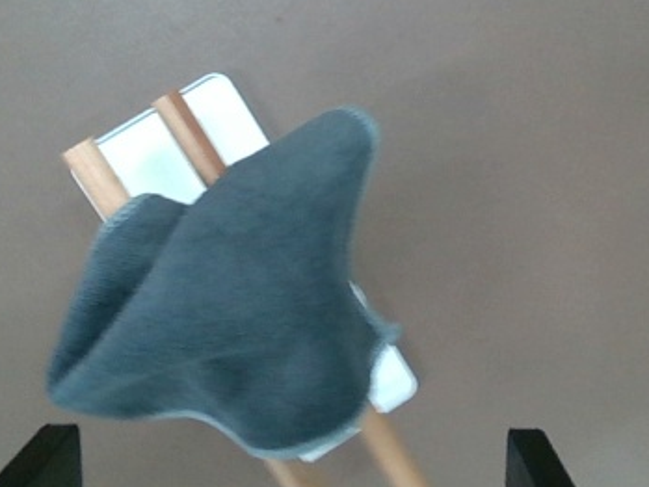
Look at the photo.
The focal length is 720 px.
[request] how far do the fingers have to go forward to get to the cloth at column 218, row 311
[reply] 124mm
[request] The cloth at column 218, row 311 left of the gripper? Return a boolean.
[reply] true
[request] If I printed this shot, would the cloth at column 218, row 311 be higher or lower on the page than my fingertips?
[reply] higher
